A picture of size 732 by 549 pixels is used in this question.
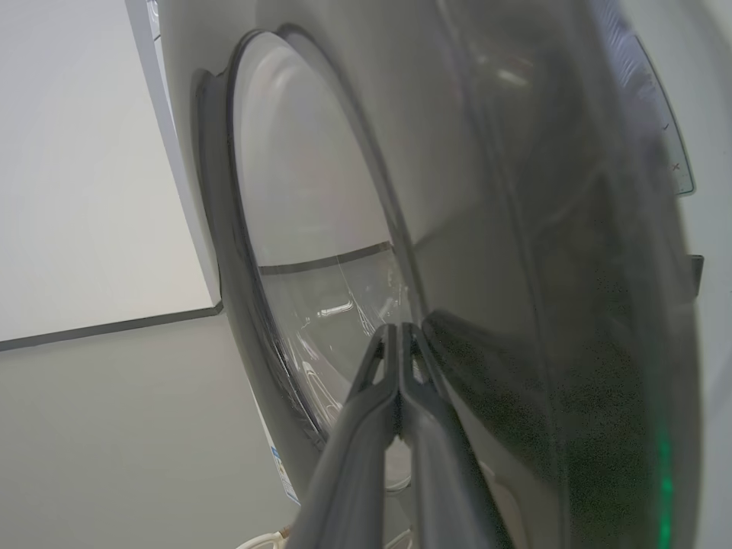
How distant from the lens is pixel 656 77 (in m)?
0.145

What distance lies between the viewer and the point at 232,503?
0.649 meters

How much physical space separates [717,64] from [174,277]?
1458 millimetres

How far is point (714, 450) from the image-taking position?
0.166m

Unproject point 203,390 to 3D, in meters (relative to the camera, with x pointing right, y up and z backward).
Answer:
(-0.430, -0.312, -1.015)

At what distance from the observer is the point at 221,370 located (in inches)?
42.87

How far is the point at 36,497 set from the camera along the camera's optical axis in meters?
0.736

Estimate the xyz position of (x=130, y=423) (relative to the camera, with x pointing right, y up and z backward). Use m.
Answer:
(-0.577, -0.366, -0.931)

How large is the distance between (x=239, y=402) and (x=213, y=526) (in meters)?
0.340

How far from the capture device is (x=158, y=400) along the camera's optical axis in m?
1.007

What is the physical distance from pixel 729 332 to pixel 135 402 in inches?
46.82

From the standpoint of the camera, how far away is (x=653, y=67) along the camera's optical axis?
14.5 centimetres

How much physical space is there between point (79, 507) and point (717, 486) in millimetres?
946

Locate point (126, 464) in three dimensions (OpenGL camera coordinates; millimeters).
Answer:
(-500, -399, -792)

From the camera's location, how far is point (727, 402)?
0.523 feet

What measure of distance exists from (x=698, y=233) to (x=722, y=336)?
0.162 feet

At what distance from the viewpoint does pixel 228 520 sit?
618mm

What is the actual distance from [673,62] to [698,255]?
8.3cm
